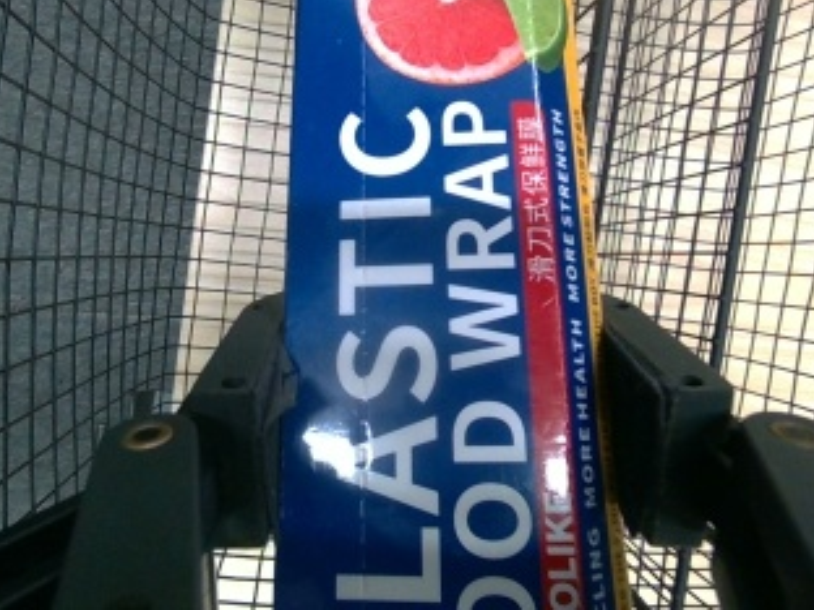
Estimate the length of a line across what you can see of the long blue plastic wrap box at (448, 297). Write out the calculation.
True size ≈ 4.6 cm
Endpoints: (285, 297), (593, 297)
Apparent size = 593 - 285 = 308 px
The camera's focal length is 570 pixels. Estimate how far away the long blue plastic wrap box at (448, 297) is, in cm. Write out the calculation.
Distance = focal length × true size / apparent size = 570 × 4.6 / 308 = 8.5 cm
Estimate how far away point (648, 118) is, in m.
0.302
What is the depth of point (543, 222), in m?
0.085
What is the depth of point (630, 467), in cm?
7.7
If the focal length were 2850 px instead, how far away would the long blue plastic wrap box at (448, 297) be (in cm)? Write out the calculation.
Distance = focal length × true size / apparent size = 2850 × 4.6 / 308 = 42.6 cm
